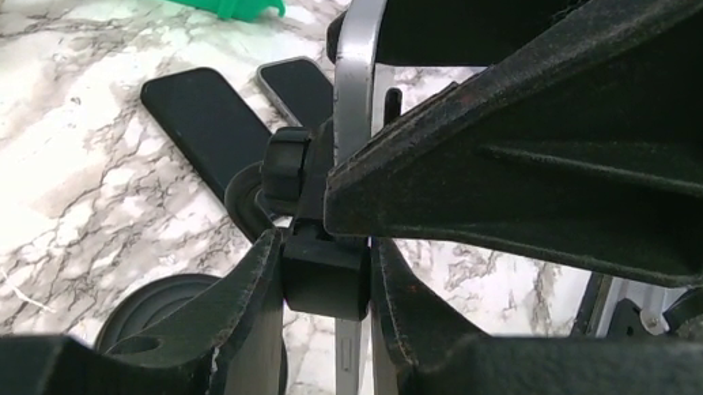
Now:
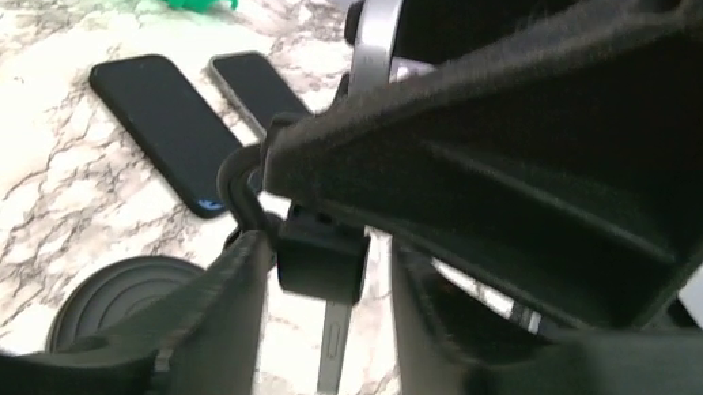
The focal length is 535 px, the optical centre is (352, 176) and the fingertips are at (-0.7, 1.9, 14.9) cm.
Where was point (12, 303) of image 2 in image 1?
[67, 316]
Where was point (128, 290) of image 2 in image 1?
[164, 308]
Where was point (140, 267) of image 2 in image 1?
[179, 285]
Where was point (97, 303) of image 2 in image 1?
[136, 319]
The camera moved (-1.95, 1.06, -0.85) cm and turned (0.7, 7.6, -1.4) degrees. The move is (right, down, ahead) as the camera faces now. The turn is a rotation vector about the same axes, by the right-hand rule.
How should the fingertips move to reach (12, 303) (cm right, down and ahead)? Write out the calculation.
Match in image 1: (67, 316)
Lens distortion: small
Without the rotation = (67, 316) rotated by (-0.7, -7.6, 1.4) degrees = (-37, 327)
Shift in x = -37 - 12 = -49 px
Pixels from centre = -37 - 352 = -389 px
Depth = (focal length * move right - pixels from centre * move ahead) / shift = (535 * (-1.95) - (-389) * (-0.85)) / (-49) = (-1043.25 - 330.65) / (-49) = -1373.9 / (-49) = 28.0 cm
Right of the camera ~ -18.0 cm
Down from the camera ~ 6.7 cm
Offset = (right, down, depth) - fingertips = (-18.0, 6.7, 28.0) - (-0.7, 1.9, 14.9) = (-17.3, 4.8, 13.1) cm
Is that point where the fingertips would close? no
